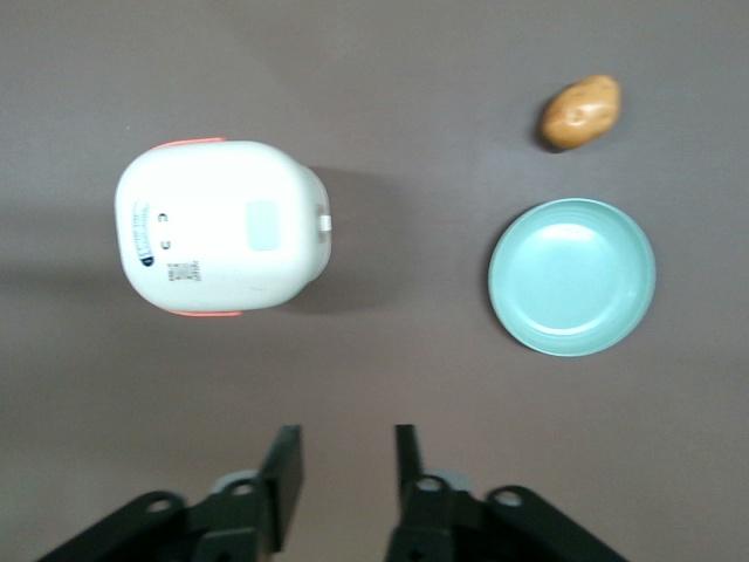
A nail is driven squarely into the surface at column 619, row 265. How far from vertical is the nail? About 13 degrees.
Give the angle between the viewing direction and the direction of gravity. About 9 degrees.
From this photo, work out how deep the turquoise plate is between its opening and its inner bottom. About 1.4 centimetres.
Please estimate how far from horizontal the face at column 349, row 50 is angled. About 0 degrees.
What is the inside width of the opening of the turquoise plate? About 18.5 centimetres.
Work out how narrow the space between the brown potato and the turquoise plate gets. About 6.0 centimetres.
